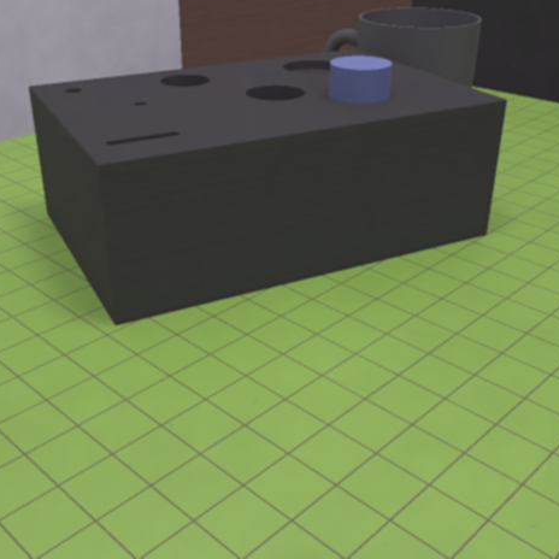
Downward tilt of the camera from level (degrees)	29
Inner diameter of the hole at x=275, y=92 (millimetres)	31
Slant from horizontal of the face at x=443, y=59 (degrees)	89
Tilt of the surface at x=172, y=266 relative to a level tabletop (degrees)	90
